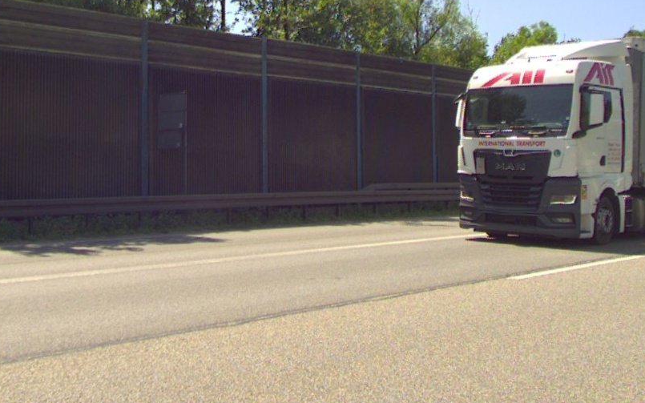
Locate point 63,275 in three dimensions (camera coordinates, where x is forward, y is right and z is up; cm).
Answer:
(1008, -338, -94)

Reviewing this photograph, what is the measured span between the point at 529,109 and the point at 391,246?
5287 mm

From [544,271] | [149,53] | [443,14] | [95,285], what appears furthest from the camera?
[443,14]

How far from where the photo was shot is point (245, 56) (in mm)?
20763

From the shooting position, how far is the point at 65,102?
54.3 feet

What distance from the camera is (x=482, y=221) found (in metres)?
16.5

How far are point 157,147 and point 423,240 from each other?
6.66 metres

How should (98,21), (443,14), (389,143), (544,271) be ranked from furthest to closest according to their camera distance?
(443,14) → (389,143) → (98,21) → (544,271)

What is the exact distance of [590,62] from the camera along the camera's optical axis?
15.6 metres

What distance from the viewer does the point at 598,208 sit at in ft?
51.6

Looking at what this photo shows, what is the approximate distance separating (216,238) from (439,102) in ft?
45.6

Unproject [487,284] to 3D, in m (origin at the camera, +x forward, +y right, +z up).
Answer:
(10.42, 2.00, -0.97)

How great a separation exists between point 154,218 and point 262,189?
4.21m

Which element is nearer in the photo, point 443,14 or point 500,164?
point 500,164

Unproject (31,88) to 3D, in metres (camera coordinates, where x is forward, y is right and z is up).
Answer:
(15.95, -6.10, 2.27)

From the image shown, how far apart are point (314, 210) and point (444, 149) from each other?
7.30 meters

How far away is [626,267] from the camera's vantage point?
12.3 m

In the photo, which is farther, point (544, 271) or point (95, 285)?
point (544, 271)

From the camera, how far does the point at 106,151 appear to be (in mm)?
17371

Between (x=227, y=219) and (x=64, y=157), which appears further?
(x=227, y=219)

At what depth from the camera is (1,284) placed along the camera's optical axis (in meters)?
9.02

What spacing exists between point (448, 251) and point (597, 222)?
11.6ft

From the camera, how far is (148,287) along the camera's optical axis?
9.29 metres
